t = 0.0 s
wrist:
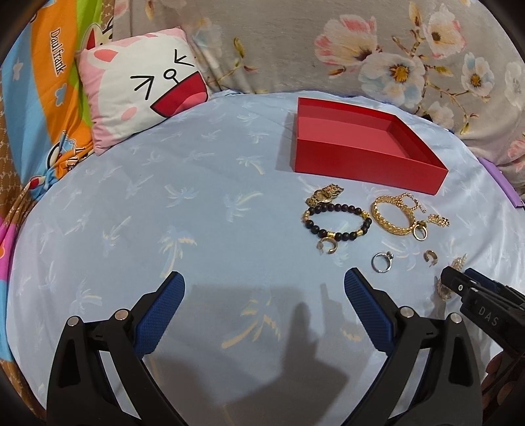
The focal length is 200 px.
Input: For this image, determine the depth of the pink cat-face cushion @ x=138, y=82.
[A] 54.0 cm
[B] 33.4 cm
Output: [B]
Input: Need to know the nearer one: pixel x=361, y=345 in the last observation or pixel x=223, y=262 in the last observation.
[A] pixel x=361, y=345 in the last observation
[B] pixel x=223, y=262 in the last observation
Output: [A]
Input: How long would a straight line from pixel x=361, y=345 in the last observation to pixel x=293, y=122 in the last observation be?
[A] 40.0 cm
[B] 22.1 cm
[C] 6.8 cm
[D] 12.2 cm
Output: [A]
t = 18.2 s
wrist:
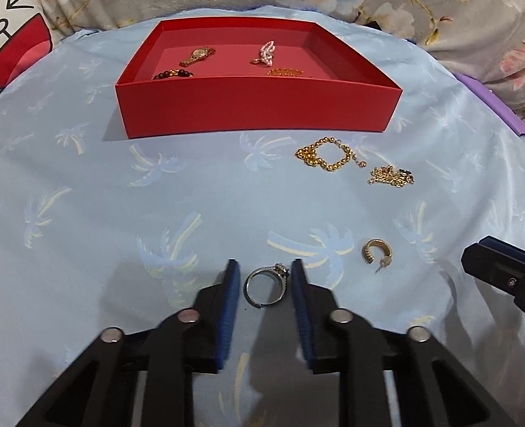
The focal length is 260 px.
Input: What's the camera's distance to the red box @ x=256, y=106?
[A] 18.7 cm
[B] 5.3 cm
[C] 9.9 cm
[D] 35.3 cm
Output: [A]
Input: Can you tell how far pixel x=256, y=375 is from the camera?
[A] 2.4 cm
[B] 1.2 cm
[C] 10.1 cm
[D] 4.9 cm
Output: [C]
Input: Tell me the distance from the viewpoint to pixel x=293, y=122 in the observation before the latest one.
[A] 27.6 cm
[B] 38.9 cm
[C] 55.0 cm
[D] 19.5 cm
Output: [B]
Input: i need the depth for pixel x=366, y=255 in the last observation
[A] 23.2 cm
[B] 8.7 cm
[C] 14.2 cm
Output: [C]
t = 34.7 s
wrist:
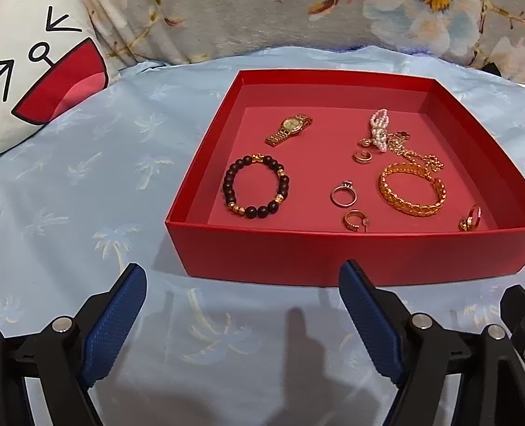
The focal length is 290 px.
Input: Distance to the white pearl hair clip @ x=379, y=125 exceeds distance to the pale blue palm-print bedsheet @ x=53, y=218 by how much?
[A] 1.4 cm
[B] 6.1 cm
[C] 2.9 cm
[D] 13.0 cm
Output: [B]
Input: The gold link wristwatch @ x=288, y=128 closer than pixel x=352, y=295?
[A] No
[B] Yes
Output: [A]
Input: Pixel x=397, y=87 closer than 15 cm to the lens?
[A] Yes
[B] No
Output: [B]
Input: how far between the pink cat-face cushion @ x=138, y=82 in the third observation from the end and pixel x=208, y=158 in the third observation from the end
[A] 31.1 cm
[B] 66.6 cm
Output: [A]
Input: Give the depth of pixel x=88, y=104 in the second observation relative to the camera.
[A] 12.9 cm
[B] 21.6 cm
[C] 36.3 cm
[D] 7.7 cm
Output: [B]
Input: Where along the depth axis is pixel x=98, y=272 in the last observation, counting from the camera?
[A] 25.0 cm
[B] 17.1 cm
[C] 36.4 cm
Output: [B]
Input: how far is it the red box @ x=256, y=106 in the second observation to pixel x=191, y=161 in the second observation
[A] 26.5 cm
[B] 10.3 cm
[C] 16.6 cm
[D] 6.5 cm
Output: [D]
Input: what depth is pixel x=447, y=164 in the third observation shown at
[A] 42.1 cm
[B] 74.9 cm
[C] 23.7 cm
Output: [C]
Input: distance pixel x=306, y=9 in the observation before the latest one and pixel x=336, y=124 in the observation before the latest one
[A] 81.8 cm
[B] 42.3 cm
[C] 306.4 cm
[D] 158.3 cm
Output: [B]
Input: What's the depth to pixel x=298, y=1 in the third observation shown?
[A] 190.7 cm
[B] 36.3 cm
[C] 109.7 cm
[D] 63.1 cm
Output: [B]
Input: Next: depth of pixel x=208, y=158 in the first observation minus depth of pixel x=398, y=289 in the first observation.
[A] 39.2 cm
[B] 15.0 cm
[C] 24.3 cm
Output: [B]
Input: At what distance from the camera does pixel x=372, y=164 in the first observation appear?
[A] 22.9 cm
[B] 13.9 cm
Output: [A]
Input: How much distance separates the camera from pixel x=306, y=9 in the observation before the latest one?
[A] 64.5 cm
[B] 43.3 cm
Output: [B]
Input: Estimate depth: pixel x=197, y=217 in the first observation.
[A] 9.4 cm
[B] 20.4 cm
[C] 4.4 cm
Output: [B]
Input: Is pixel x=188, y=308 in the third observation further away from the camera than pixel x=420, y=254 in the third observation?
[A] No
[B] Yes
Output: [B]
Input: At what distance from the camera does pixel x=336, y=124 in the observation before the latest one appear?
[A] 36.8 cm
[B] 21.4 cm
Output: [B]
